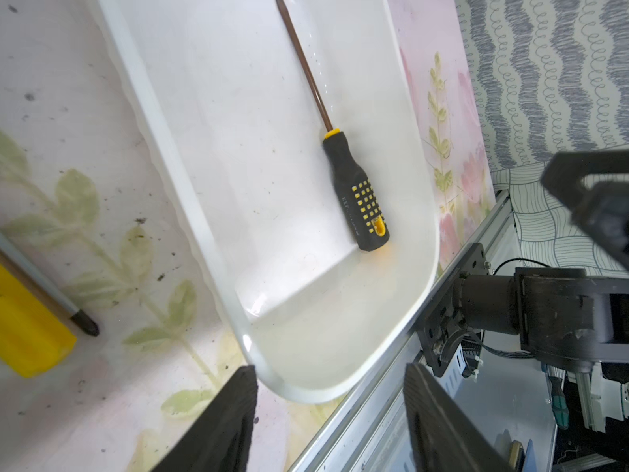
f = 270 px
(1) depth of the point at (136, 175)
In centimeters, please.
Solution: 14.1 centimeters
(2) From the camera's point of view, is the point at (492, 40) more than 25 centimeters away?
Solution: Yep
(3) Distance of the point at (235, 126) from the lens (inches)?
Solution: 6.7 inches
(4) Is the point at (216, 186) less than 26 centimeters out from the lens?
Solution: Yep
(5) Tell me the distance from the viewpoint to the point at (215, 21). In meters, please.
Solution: 0.166 meters
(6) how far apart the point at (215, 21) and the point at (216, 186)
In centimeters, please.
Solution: 9.7 centimeters
